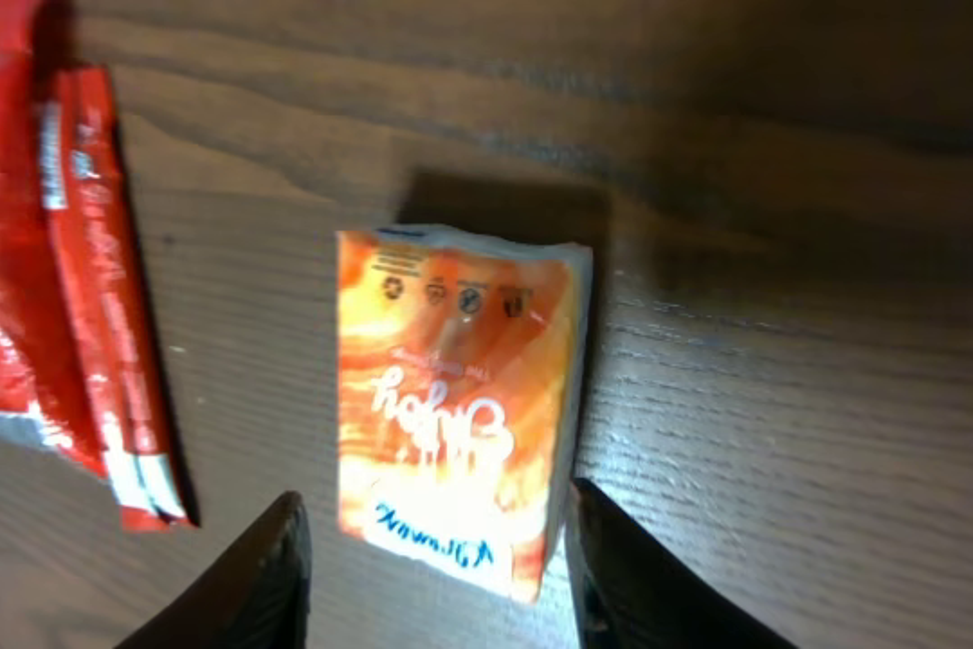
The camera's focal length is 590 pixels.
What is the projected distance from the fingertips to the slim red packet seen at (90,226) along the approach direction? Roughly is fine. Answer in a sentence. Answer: The axial distance from the jaws to the slim red packet seen at (90,226) is 4 in.
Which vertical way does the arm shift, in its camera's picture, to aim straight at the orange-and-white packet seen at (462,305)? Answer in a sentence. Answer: In the camera picture, the jaws need to travel toward the orange-and-white packet seen at (462,305) by going up.
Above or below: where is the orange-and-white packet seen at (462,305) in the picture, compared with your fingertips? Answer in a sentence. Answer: In the picture, the orange-and-white packet seen at (462,305) is above the fingertips.
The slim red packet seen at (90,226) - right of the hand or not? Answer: no
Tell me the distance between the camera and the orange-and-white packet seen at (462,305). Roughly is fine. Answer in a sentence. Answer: From the viewpoint of this photo, the orange-and-white packet seen at (462,305) is 4 in away.
